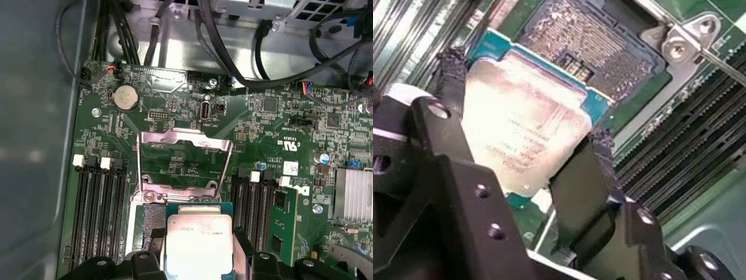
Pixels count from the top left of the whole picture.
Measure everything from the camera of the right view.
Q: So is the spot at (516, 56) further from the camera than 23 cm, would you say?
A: no
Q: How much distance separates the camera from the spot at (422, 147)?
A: ~9.4 cm
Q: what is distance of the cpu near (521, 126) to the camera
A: ~14.6 cm
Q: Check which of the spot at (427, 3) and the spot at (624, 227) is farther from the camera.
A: the spot at (427, 3)
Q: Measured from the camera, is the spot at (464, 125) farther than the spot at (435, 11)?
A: no
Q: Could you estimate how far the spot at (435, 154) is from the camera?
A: ~9.1 cm
